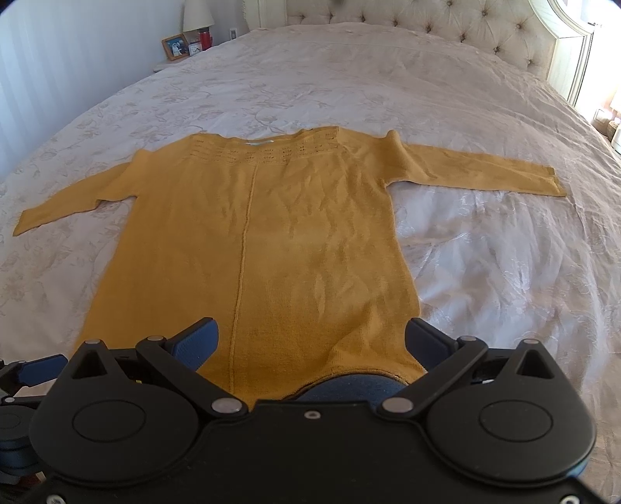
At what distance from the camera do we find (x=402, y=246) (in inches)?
12.98

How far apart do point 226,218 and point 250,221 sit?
35 millimetres

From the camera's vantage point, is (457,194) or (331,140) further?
(331,140)

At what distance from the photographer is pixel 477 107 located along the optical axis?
1.932 feet

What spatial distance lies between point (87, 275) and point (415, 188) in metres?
0.482

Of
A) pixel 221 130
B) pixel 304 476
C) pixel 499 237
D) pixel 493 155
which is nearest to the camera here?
pixel 304 476

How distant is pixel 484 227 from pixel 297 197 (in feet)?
0.847

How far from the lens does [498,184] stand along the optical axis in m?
0.400

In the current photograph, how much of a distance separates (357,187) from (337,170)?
5.1 centimetres

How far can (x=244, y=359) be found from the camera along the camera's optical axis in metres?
0.245

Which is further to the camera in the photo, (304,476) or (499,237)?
(499,237)

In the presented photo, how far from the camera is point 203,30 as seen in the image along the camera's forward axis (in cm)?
111.0

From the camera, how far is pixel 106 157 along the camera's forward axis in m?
0.491

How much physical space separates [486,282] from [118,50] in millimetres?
1853

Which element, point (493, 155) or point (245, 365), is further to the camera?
point (493, 155)

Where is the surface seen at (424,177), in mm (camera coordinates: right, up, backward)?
(165, 118, -400)

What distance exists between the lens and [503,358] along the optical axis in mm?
73

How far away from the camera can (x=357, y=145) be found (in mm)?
470

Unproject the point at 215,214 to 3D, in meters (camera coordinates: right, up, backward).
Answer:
(-0.129, 0.054, -0.362)

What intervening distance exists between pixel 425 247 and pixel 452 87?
648 millimetres

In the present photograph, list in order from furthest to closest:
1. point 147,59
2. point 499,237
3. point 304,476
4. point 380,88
point 147,59 → point 380,88 → point 499,237 → point 304,476

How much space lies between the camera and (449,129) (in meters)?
0.515

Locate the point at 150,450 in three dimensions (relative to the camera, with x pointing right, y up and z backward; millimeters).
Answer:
(-31, -37, -39)
